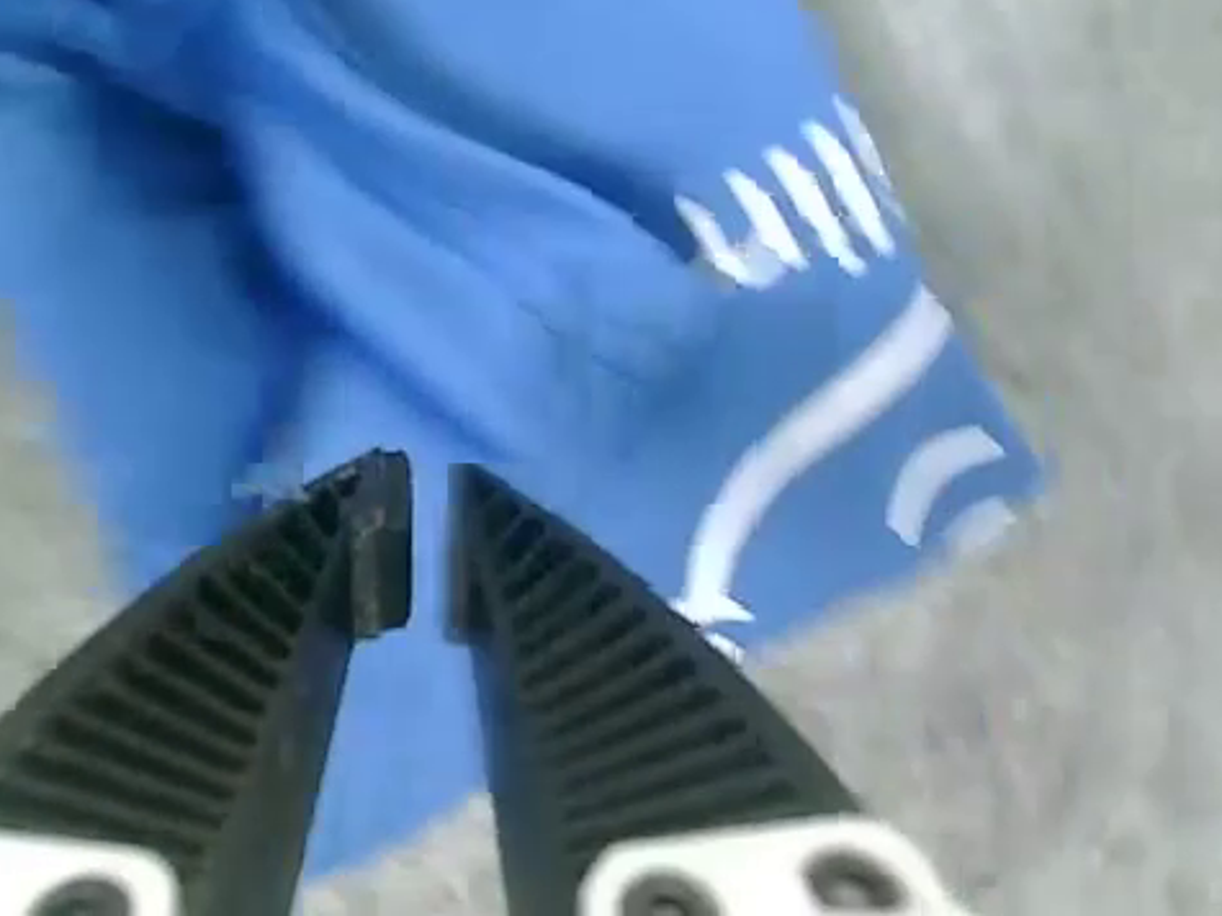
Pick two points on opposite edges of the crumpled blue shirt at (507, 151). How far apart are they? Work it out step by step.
Physical span ≈ 14.1 cm
Endpoints: (49, 387), (795, 3)
Span in pixels = √((795 - 49)² + (387 - 3)²) = 839 px
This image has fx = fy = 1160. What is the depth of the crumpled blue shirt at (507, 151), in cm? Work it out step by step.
Depth = focal length · physical span / span in pixels = 1160 · 14.1 / 839 = 19.5 cm
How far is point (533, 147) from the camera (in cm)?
19.2
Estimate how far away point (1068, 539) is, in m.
0.221
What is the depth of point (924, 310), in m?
0.205
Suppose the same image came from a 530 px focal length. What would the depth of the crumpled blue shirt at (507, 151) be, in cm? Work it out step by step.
Depth = focal length · physical span / span in pixels = 530 · 14.1 / 839 = 8.9 cm
